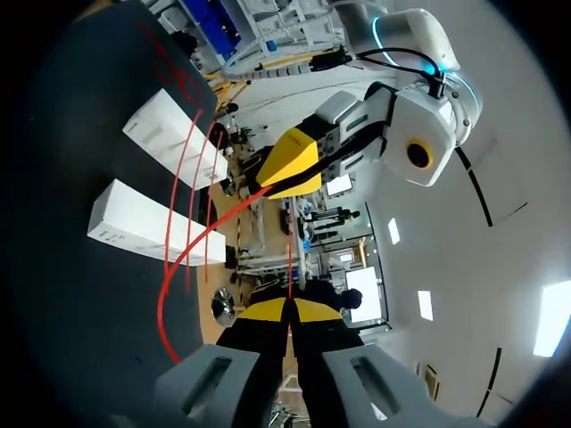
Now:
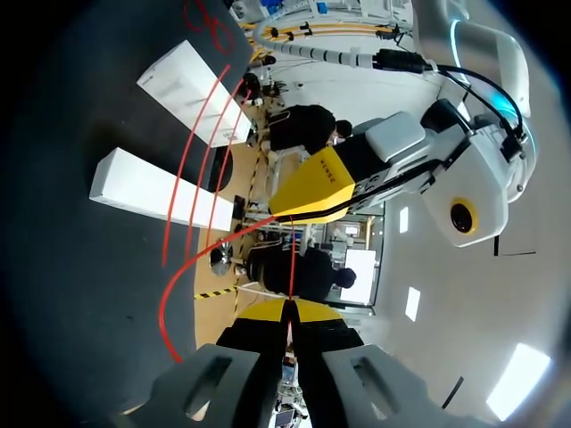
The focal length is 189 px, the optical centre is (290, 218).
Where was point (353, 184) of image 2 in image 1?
[315, 142]
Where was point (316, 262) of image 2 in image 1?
[318, 292]
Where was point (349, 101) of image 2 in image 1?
hidden
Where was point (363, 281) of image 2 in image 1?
[370, 298]
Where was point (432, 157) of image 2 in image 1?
[374, 119]
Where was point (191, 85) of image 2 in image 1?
[171, 128]
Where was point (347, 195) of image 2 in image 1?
[314, 156]
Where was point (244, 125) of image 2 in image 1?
[222, 162]
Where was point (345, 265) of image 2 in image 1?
[348, 287]
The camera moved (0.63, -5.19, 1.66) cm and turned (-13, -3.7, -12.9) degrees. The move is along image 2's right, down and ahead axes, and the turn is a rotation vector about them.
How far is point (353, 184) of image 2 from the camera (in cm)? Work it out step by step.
Match in image 1: (315, 142)
Lens distortion: small
Corrected for the turn = (315, 142) rotated by (13, 3.7, 12.9) degrees = (356, 95)
Shift in y = 95 - 184 = -89 px
Pixels from centre = 95 - 218 = -123 px
Depth = (focal length * move down - pixels from centre * move ahead) / shift = (189 * (-5.19) - (-123) * 1.66) / (-89) = (-980.91 - (-204.18)) / (-89) = -776.73 / (-89) = 8.7 cm
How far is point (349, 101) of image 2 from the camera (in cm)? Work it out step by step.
Match in image 1: hidden, so can't triangulate
Depth by eye ≈ 251.2 cm
